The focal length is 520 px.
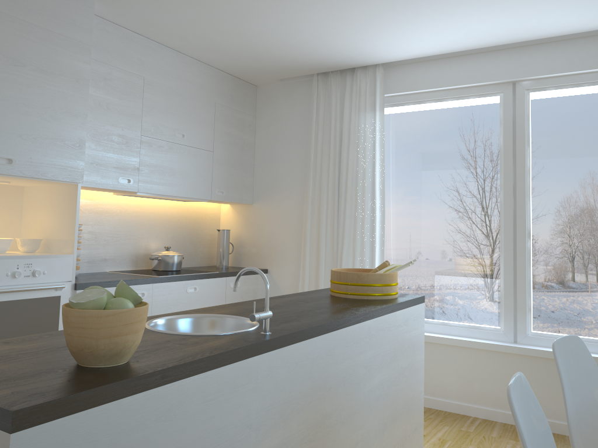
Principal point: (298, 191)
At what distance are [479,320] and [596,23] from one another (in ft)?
7.22

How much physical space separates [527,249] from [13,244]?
351 centimetres

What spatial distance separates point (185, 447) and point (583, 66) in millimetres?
3536

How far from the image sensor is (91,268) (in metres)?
3.85

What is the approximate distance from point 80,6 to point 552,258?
139 inches

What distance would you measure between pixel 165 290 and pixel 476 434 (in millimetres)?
2314

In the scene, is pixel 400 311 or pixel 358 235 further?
pixel 358 235

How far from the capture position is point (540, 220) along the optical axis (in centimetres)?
371

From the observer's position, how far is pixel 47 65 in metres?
2.94

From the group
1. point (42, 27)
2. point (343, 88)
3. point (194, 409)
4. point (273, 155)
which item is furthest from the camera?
point (273, 155)

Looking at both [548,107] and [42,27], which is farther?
[548,107]

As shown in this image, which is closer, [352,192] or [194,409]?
[194,409]

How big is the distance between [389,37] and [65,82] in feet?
7.12

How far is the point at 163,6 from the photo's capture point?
3296 millimetres

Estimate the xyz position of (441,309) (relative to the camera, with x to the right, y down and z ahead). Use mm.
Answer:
(1107, 920, 4023)

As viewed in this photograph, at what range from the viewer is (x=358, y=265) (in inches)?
165

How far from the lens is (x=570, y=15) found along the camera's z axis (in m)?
3.25

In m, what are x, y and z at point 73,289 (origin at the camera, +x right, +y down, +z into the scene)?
(-1.34, 0.59, 3.08)

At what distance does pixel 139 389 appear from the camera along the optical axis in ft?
3.86

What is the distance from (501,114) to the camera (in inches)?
154

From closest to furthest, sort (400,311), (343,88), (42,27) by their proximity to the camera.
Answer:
(400,311), (42,27), (343,88)

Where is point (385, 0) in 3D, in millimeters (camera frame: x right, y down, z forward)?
(521, -1153, 3125)

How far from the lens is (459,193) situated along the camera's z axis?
4026 mm
